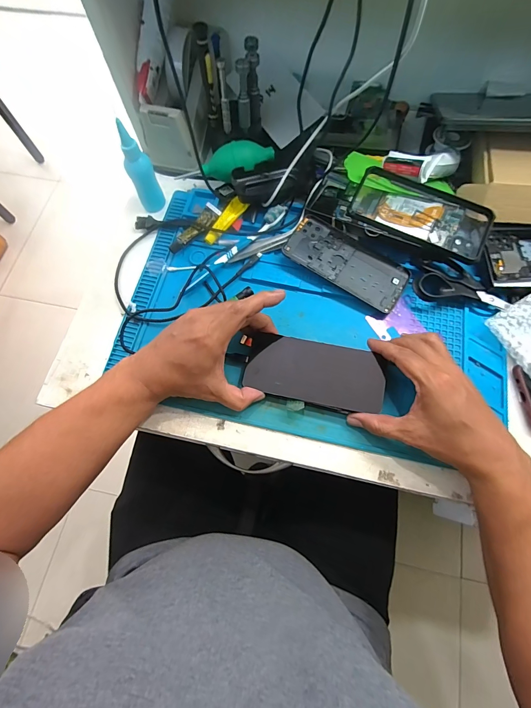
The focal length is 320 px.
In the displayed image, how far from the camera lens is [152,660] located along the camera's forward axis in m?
0.231

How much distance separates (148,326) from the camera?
16.57 inches

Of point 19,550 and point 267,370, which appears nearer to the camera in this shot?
point 19,550

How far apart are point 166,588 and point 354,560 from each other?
0.338 meters

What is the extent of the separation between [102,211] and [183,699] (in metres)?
2.007

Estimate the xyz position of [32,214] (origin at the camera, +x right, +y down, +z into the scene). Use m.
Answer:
(-1.062, -0.636, 1.465)

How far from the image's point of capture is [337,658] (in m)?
0.253

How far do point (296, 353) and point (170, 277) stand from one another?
0.672 ft

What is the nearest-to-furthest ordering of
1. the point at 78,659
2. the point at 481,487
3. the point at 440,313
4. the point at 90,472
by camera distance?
the point at 78,659 < the point at 481,487 < the point at 90,472 < the point at 440,313

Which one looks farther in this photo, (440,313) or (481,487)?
(440,313)

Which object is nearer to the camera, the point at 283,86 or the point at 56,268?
the point at 283,86

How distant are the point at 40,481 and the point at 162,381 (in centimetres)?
14.7

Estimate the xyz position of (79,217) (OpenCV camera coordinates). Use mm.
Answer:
(-951, -699, 1647)

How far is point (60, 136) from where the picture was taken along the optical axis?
154.2 cm

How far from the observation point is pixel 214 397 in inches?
13.79

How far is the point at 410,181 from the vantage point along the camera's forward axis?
1.382 ft

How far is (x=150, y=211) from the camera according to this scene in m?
0.475

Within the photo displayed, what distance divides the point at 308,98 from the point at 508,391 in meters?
0.486

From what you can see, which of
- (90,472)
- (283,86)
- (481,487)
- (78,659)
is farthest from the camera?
(283,86)

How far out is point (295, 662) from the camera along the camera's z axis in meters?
0.250

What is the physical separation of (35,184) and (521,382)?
1950 millimetres

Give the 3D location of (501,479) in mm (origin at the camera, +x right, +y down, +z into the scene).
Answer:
(209, 111, 285)

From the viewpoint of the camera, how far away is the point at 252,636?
25.9cm
